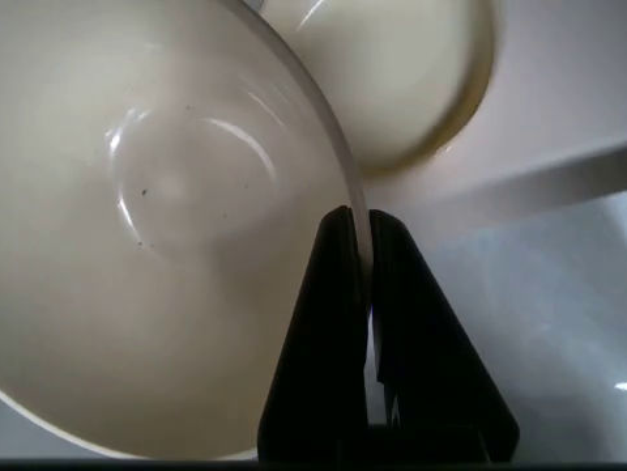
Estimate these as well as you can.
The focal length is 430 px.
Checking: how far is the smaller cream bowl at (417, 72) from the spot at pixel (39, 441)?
Estimated: 70.2 cm.
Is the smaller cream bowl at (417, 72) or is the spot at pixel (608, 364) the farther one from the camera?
The spot at pixel (608, 364), by depth.
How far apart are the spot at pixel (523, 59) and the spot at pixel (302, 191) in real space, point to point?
13.9 cm
